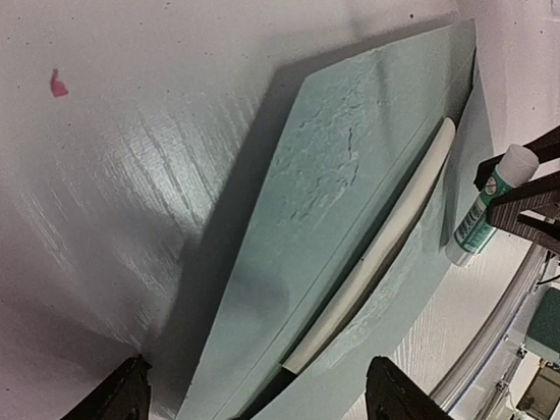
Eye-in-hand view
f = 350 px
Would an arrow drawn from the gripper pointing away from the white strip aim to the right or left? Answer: Left.
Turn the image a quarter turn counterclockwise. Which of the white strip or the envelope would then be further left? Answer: The envelope.
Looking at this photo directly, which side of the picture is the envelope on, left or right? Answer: Right.
